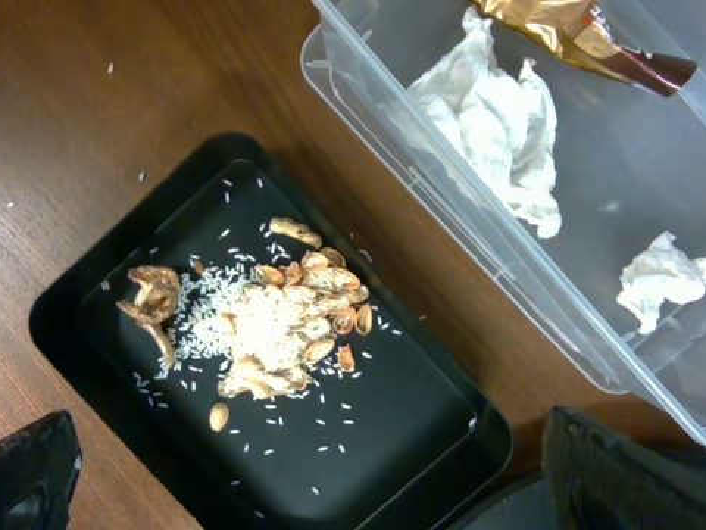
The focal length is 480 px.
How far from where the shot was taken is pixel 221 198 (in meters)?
0.320

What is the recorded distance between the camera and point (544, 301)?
1.062 feet

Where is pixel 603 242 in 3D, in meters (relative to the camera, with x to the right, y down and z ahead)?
(0.169, -0.015, 0.338)

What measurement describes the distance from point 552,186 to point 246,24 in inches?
8.99

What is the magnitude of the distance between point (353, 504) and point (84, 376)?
0.204 metres

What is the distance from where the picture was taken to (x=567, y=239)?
0.335 meters

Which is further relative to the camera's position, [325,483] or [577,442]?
[325,483]

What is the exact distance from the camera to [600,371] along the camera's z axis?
13.46 inches

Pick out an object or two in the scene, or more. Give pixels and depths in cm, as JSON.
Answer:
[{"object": "gold wrapper", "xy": [571, 30], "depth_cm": 30.3}, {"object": "black tray", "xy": [78, 317], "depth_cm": 31.6}]

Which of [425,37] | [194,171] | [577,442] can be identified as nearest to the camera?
[577,442]

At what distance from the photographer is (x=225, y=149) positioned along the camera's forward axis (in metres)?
0.305

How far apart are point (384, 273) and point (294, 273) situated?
0.202 ft

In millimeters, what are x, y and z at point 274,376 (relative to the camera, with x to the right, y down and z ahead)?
(-54, 76, 323)

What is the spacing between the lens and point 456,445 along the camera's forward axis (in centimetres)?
33.7

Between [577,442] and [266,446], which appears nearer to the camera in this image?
[577,442]

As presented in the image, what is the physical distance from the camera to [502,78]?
0.958 ft

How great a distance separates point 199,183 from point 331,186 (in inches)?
3.49

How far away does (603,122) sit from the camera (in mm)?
335
